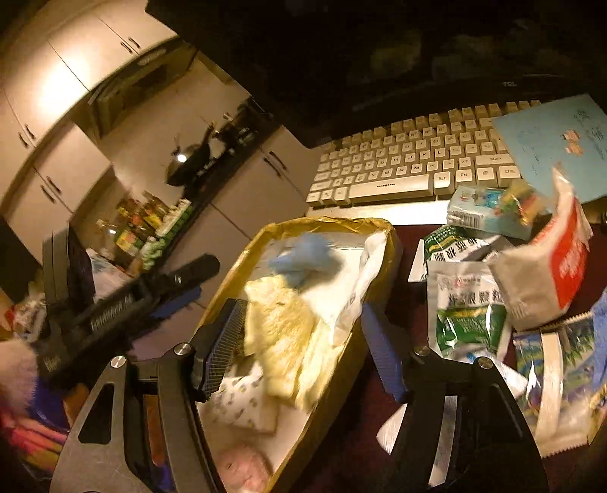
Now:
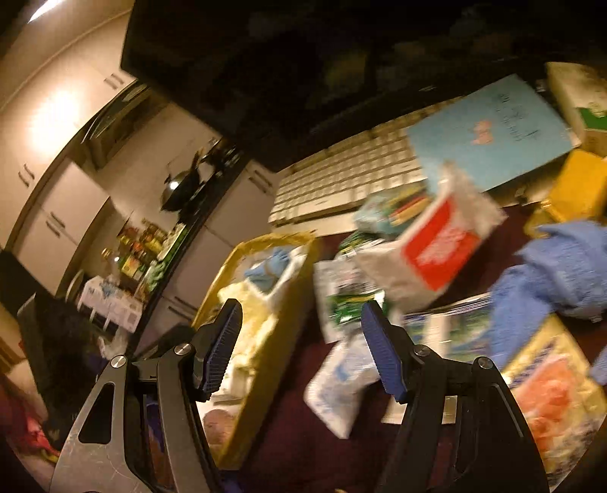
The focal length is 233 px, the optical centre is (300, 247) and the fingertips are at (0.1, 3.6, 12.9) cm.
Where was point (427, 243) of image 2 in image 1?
[566, 252]
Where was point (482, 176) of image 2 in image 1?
[582, 187]
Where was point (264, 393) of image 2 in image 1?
[318, 434]
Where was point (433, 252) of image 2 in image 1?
[568, 264]
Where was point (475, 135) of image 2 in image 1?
[567, 143]
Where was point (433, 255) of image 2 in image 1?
[569, 267]
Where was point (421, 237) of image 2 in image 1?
[562, 245]
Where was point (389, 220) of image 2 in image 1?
[506, 218]
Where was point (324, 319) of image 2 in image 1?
[433, 339]
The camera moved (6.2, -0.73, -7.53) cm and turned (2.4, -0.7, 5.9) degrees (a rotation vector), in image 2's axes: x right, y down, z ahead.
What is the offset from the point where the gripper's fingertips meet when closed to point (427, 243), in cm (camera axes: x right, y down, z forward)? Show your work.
Match in image 1: (566, 252)
Lens distortion: too large to triangulate
Depth by eye: about 13.7 cm
Right of the camera: about 8.4 cm
Down from the camera: about -0.3 cm
From the fingertips = (right, down, depth) - fingertips = (8.4, -0.3, 13.7) - (0.1, 3.6, 12.9) = (8.3, -3.9, 0.8) cm
Between the fingers? no
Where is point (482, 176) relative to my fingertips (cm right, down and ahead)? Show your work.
Match in image 1: (582, 187)
Lens distortion: too large to triangulate
Depth by eye: about 14.7 cm
Right of the camera: about 15.6 cm
Down from the camera: about -6.1 cm
From the fingertips = (right, down, depth) - fingertips = (15.6, -6.1, 14.7) - (0.1, 3.6, 12.9) = (15.5, -9.7, 1.8) cm
Between the fingers? no
